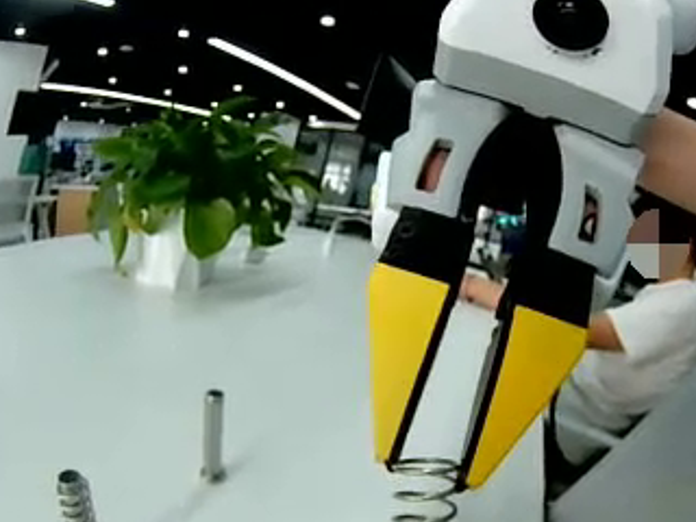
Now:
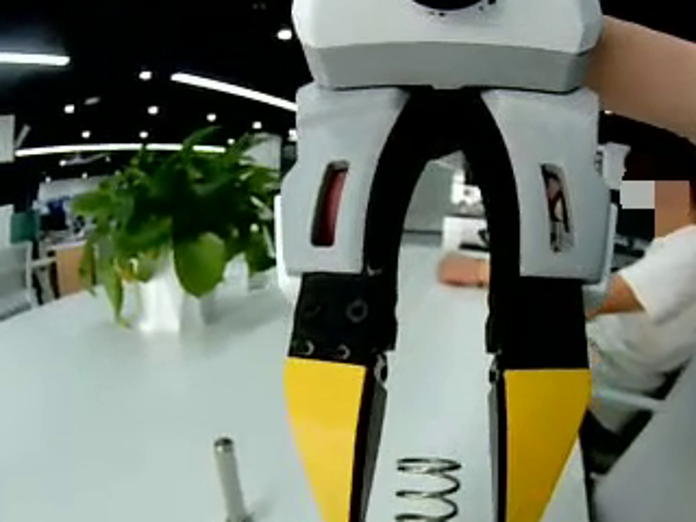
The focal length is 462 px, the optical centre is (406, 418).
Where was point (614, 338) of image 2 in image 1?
[590, 373]
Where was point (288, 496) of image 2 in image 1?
[266, 457]
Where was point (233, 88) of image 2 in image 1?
[266, 63]
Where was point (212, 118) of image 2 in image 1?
[238, 89]
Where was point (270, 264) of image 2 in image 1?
[275, 239]
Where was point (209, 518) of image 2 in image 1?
[187, 466]
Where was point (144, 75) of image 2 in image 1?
[182, 33]
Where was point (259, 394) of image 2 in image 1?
[245, 362]
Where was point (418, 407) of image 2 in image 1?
hidden
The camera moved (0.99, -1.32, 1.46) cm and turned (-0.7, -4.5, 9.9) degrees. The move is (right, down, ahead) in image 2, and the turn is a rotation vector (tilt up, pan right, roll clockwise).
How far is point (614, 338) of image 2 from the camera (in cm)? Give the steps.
Same point in image 1: (590, 373)
Lens distortion: too large to triangulate
Estimated depth ≈ 98.2 cm
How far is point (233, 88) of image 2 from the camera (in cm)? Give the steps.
Same point in image 1: (266, 63)
Lens distortion: too large to triangulate
Estimated depth ≈ 418.6 cm
